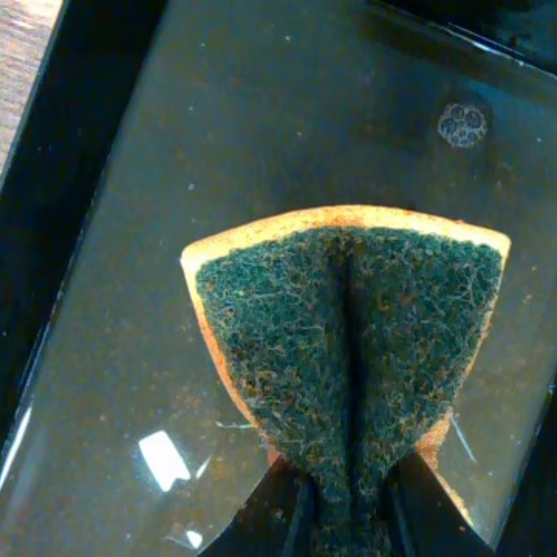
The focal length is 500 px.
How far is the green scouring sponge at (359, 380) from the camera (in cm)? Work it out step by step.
Real size ≈ 4.2 cm
Edges: (206, 341), (450, 404)
Size in the image = sqrt((450 - 206)^2 + (404 - 341)^2) = 252 px
Distance from the camera = focal length * real size / size in the image = 500 * 4.2 / 252 = 8.3 cm
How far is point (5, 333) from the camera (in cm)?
14.2
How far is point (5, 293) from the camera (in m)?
0.136
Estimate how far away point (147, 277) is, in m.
0.165
